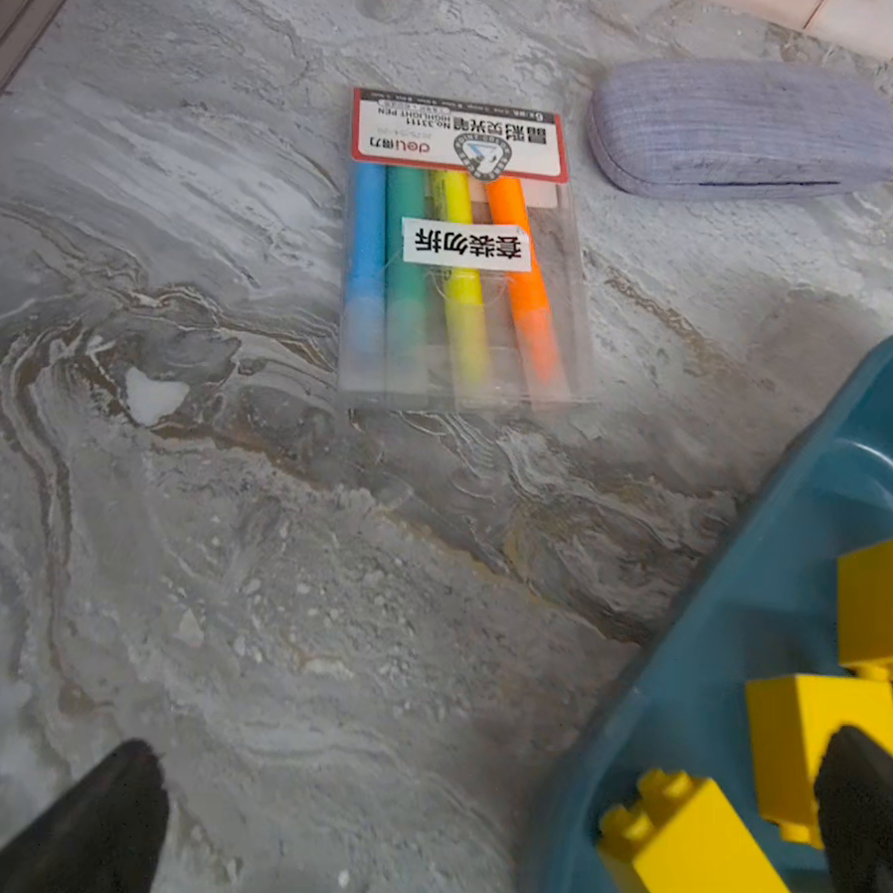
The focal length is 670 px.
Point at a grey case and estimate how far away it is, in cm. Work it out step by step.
Location: (697, 127)
Endpoints: (748, 61), (748, 198)
Apparent size = 198 − 61 = 137 px
True size ≈ 6.0 cm
Distance = focal length × true size / apparent size = 670 × 6.0 / 137 = 29.3 cm
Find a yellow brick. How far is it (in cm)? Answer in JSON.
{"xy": [703, 889], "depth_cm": 17.7}
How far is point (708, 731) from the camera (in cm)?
21.9
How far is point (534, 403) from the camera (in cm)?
25.3
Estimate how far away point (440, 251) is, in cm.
25.9
